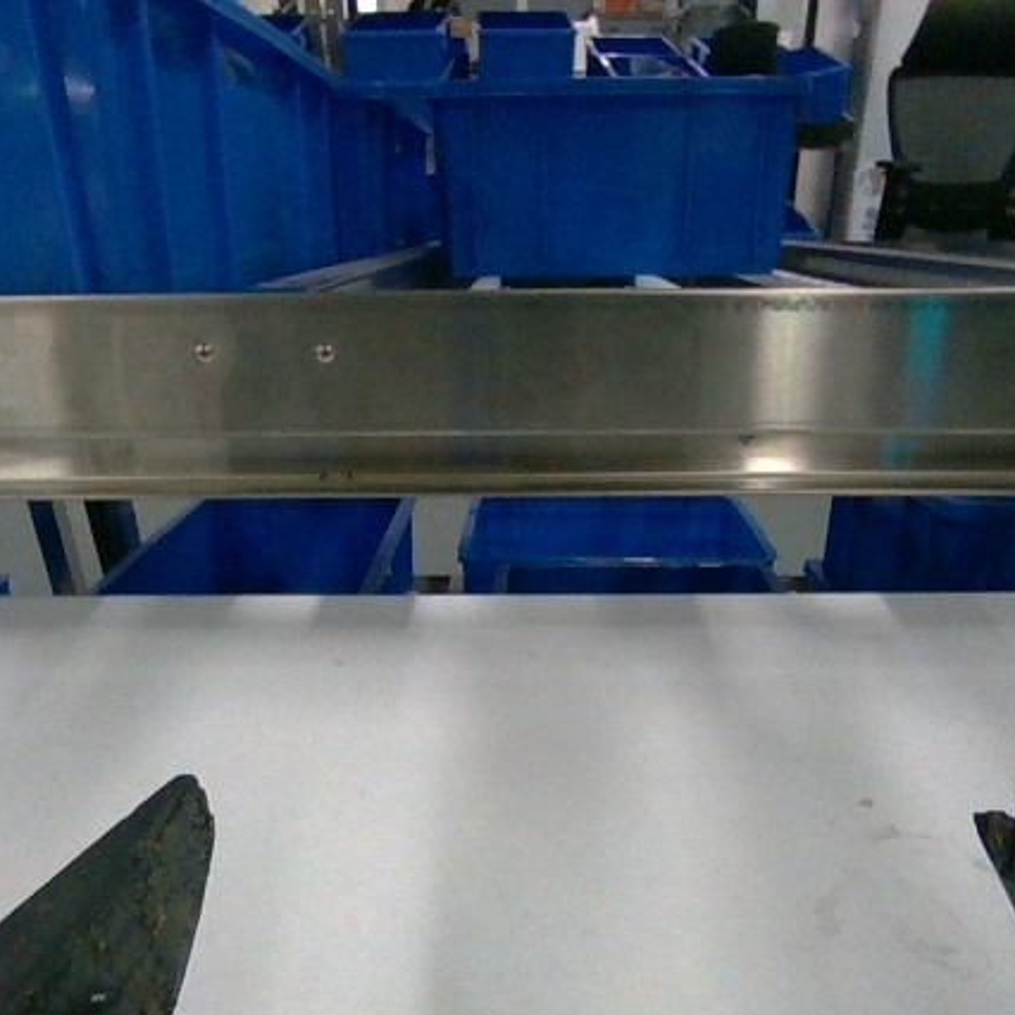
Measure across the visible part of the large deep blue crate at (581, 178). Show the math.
Physical size: about 32.6 cm
Opposite edges: (445, 180), (788, 175)
Size in the image = sqrt((788 - 445)^2 + (180 - 175)^2) = 343 px
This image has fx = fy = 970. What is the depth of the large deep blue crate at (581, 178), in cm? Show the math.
Depth = focal length * physical size / size in the image = 970 * 32.6 / 343 = 92.2 cm
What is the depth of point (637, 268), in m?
0.954
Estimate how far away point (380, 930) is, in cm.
35.5
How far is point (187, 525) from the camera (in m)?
1.444
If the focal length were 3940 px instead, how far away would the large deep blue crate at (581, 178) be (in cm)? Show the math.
Depth = focal length * physical size / size in the image = 3940 * 32.6 / 343 = 374.5 cm
